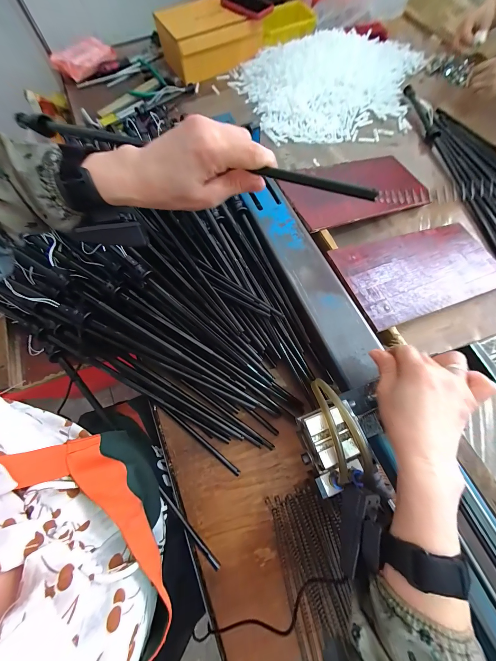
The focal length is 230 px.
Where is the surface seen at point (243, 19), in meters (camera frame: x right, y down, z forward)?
(-0.012, -0.892, 0.665)

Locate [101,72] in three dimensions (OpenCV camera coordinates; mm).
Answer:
(-490, -862, 775)

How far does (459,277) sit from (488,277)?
73 mm

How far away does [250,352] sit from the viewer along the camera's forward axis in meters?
0.402

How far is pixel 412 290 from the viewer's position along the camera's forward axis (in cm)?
41.3

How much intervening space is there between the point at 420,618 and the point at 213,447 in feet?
0.929

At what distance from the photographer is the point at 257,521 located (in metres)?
0.351

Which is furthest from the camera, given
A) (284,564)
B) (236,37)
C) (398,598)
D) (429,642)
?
(236,37)

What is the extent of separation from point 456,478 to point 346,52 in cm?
102.5

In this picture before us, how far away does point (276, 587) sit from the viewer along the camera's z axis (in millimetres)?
325

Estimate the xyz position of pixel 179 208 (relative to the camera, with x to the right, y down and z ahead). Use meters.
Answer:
(-0.069, -0.123, 0.235)

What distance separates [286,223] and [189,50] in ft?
2.336

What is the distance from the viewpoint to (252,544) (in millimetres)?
340

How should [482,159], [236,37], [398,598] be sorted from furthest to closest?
[236,37] > [482,159] > [398,598]

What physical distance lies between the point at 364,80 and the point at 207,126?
0.792 metres

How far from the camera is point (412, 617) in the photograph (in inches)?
6.70

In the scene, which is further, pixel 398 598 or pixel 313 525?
pixel 313 525

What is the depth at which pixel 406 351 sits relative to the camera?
0.841 ft

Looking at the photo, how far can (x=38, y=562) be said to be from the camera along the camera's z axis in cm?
15.6

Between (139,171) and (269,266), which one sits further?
(269,266)

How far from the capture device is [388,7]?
691mm

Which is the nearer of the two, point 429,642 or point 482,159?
point 429,642

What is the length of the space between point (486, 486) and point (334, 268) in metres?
0.402
